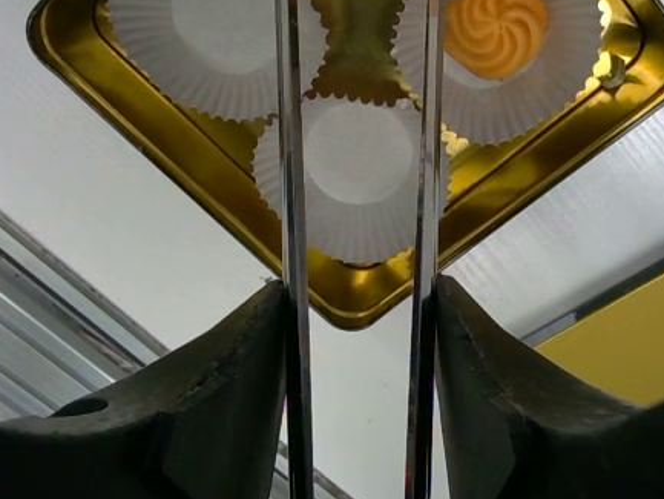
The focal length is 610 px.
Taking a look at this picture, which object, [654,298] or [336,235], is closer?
[336,235]

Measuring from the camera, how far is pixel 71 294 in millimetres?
338

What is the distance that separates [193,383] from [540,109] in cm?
18.5

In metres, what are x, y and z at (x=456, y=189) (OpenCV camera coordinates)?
(0.057, -0.027, 0.274)

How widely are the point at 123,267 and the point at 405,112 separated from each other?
17.2cm

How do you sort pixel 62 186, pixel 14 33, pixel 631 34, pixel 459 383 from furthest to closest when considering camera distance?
pixel 62 186 > pixel 14 33 > pixel 631 34 > pixel 459 383

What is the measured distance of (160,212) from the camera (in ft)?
1.00

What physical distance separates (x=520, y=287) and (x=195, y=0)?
0.20 m

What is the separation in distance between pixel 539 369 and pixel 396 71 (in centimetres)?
17.0

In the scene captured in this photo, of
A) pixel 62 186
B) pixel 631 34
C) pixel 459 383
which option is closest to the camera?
pixel 459 383

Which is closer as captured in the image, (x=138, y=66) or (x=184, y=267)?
(x=138, y=66)

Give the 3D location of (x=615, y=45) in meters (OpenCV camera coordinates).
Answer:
(0.116, -0.083, 0.233)

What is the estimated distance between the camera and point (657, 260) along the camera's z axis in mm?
280

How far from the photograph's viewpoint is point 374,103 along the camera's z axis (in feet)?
0.78

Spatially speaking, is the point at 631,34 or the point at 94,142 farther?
the point at 94,142

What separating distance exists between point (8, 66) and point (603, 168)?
27.2 centimetres

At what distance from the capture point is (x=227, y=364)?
0.09m

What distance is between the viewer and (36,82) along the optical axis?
0.28 m

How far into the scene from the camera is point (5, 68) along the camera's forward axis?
10.98 inches

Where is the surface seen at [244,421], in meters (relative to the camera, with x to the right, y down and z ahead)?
(-0.013, 0.026, 0.094)

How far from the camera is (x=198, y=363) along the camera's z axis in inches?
3.69

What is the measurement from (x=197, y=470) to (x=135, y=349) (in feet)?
0.97

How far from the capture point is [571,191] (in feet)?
0.88
